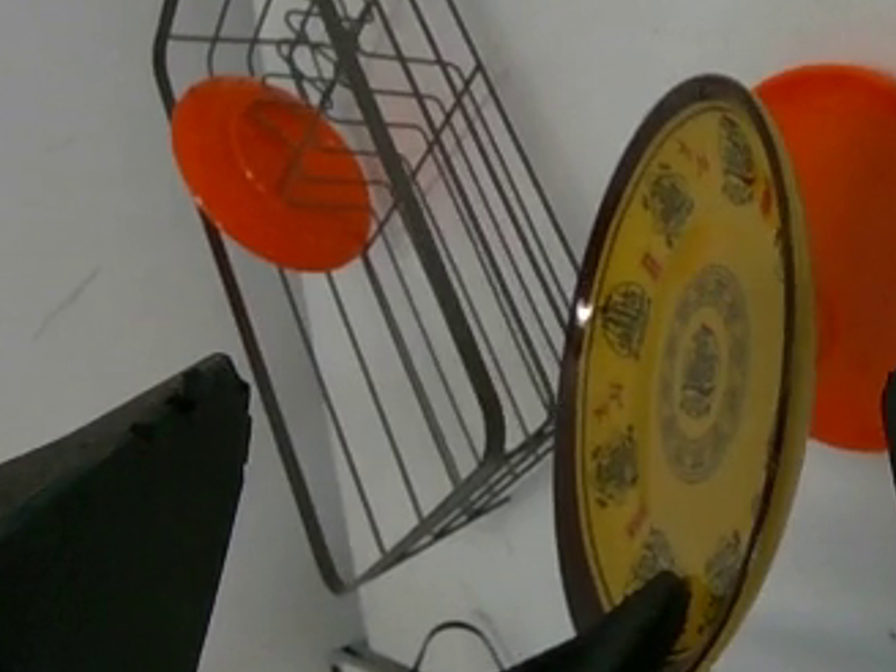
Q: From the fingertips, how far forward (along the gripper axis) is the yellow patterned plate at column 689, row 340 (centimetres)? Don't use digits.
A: Six centimetres.
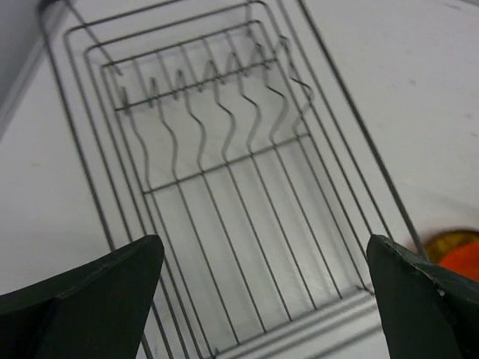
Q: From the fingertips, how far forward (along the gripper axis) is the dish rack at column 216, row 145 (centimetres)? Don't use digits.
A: Twenty-three centimetres.
